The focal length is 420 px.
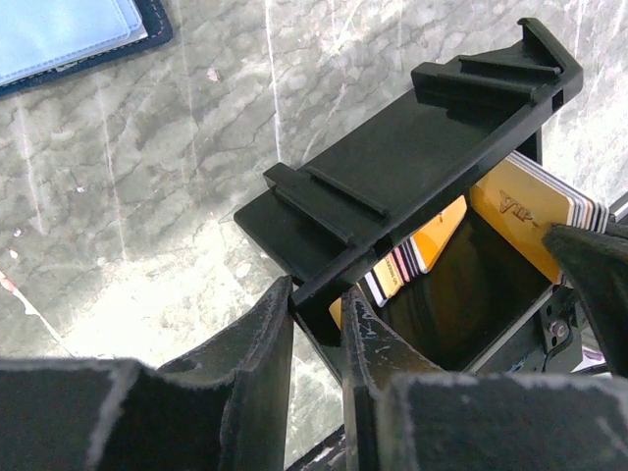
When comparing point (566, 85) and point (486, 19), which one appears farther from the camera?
point (486, 19)

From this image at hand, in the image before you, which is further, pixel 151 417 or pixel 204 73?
pixel 204 73

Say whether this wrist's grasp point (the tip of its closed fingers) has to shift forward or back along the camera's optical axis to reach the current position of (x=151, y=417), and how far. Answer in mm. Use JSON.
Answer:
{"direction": "back", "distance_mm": 116}

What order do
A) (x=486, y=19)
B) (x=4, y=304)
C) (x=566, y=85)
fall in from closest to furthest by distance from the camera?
1. (x=566, y=85)
2. (x=4, y=304)
3. (x=486, y=19)

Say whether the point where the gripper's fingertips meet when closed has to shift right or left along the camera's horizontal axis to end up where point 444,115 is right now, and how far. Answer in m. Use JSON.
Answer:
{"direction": "right", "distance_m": 0.054}

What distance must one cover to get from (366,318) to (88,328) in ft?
0.490

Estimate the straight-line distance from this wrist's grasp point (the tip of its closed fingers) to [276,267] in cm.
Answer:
8.3

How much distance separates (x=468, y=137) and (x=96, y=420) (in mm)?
158

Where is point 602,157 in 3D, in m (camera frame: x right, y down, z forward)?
(0.239, -0.064, 0.334)

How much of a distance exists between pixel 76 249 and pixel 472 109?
17.9 centimetres

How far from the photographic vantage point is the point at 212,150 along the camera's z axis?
0.658 ft

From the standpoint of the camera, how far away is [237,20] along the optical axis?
0.192 metres

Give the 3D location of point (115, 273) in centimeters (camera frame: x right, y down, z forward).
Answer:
(-8.9, 1.7, 19.6)

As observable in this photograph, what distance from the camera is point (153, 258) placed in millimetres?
201

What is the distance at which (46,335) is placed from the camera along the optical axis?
19.0 cm

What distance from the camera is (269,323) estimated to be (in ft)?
0.331

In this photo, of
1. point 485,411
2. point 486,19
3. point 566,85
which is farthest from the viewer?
point 486,19

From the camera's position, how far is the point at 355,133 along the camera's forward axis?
198mm

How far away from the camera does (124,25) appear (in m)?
0.163

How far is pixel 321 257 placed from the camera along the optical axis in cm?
14.7

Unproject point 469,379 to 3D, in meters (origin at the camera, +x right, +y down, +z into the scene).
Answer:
(0.012, 0.011, 0.033)

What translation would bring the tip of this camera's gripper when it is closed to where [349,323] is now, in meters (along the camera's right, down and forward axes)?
(0.006, 0.003, -0.048)

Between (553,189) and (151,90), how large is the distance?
0.602ft

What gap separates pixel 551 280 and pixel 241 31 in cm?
19.5

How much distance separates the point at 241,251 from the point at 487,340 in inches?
5.25

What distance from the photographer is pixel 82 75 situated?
0.172 meters

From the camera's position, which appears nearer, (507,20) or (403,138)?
(403,138)
